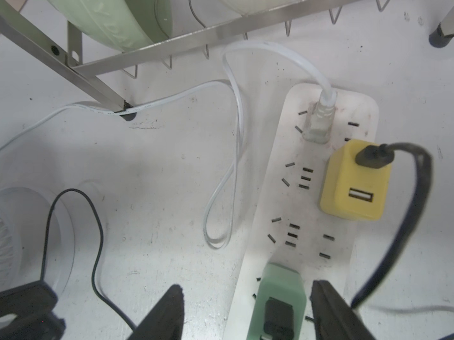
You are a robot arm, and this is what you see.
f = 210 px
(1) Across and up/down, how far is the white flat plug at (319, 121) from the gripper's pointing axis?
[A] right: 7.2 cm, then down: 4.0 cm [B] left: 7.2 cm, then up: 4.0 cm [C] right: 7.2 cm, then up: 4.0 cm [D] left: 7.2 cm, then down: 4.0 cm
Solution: [C] right: 7.2 cm, then up: 4.0 cm
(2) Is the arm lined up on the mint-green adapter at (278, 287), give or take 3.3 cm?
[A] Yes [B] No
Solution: [B] No
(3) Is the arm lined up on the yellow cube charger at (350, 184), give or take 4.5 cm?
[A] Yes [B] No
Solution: [B] No
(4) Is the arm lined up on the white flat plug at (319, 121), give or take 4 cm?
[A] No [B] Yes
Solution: [A] No
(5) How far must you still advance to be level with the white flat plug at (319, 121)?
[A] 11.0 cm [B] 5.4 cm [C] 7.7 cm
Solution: [A] 11.0 cm
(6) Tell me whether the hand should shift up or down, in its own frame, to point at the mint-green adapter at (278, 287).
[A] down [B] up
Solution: [A] down
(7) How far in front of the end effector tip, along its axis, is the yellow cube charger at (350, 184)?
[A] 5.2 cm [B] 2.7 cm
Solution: [A] 5.2 cm
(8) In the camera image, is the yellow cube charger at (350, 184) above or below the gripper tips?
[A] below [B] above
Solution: [B] above
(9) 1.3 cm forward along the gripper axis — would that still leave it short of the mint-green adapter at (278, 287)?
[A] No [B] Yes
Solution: [B] Yes
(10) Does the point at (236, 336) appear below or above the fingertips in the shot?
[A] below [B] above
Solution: [A] below
